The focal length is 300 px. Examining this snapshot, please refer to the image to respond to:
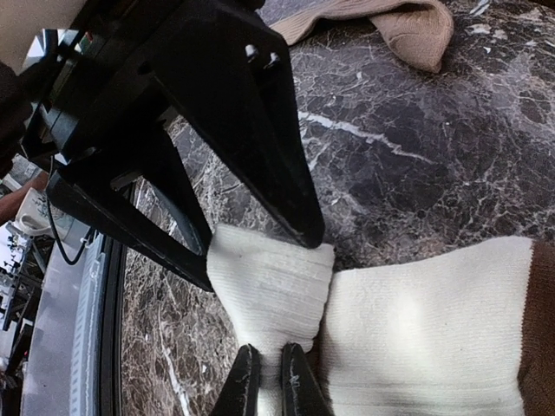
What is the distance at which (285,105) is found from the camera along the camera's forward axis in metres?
0.101

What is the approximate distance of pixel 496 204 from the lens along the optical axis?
8.3cm

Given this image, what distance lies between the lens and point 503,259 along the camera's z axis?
0.229ft

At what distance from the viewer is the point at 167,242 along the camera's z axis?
0.106 metres

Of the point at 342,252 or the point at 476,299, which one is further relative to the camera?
the point at 342,252

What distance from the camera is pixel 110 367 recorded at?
0.198 meters

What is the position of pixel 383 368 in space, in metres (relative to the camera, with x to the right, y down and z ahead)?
(0.036, 0.050, 0.079)

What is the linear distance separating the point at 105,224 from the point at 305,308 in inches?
3.05

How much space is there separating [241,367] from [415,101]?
137mm

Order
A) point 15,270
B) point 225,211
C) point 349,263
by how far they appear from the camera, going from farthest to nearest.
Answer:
1. point 15,270
2. point 225,211
3. point 349,263

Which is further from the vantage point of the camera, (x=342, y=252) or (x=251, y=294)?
(x=342, y=252)

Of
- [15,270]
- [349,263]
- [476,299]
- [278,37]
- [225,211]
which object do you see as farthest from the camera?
[15,270]

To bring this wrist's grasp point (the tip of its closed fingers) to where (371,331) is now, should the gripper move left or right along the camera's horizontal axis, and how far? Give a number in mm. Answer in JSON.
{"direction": "right", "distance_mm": 33}

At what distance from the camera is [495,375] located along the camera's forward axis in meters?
0.055

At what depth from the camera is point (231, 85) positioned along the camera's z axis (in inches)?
2.54

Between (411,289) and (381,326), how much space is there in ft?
0.050

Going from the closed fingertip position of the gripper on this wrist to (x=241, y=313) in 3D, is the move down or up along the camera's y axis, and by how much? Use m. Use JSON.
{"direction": "up", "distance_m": 0.017}

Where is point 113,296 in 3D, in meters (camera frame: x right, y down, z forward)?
(-0.151, 0.085, 0.251)

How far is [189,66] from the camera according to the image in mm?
61

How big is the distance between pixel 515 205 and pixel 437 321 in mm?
49

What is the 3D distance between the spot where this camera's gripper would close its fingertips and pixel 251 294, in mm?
24

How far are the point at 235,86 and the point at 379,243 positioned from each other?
0.079 m

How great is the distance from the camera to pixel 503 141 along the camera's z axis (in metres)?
0.089

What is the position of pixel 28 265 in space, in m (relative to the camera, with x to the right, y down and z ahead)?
(-2.541, 0.600, 2.375)

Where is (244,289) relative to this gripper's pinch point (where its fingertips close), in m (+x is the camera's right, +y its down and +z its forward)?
(-0.009, -0.025, 0.004)

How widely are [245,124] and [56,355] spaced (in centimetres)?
42.6
